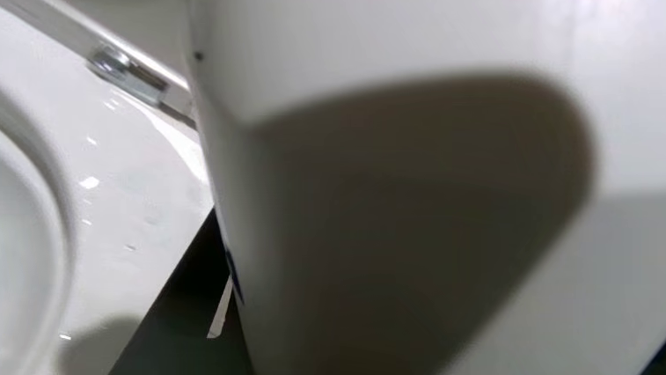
Depth to the spot at (160, 152), please.
Answer:
17.2 inches
How far from the camera would you say the spot at (13, 27) is?
Answer:
16.3 inches
Where along the depth axis is the spot at (159, 136), counting from the camera?
Answer:
17.3 inches
How far off is the spot at (83, 13) from whoever took this picture?
Answer:
15.6 inches
What's the distance from my viewpoint to the spot at (97, 183)?
Answer:
16.1 inches
